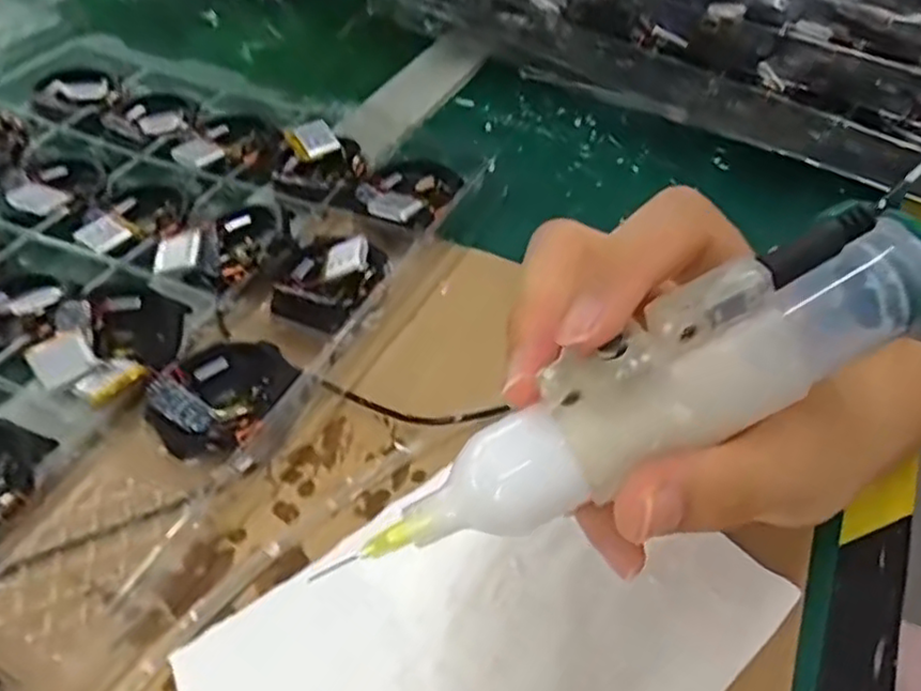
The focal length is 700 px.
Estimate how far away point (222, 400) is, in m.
0.264
